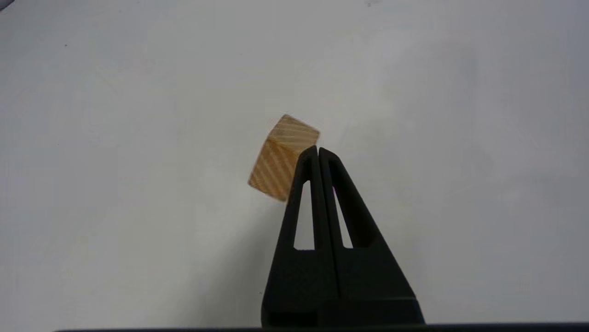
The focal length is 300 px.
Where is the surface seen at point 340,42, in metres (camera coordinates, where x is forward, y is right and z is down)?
(0.196, 0.027, -0.085)

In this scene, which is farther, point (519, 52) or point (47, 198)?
point (519, 52)

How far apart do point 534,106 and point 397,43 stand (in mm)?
106

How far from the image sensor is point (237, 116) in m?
0.181

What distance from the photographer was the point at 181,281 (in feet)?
0.538

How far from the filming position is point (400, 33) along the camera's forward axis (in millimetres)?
202

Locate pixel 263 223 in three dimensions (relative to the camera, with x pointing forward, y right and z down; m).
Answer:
(0.173, -0.021, 0.031)

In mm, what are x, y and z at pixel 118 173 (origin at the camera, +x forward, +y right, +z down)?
(169, -104, 2)

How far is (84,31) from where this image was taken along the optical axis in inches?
7.05

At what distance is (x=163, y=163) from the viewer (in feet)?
0.566

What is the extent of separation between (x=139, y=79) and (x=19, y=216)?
0.325 ft

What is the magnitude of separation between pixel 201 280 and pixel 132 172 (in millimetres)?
73

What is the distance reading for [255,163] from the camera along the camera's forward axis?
0.584 feet

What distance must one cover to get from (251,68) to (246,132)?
1.65 inches

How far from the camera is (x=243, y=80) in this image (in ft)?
0.607

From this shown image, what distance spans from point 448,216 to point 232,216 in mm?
133

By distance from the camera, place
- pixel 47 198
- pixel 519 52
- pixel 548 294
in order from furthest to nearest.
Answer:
pixel 519 52 > pixel 548 294 > pixel 47 198

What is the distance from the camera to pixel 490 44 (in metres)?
0.208

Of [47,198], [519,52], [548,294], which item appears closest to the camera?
[47,198]

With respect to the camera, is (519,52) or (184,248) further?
(519,52)

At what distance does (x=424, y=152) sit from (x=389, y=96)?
0.043m

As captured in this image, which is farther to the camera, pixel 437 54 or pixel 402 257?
pixel 437 54

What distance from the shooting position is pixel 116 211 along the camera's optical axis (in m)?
0.166
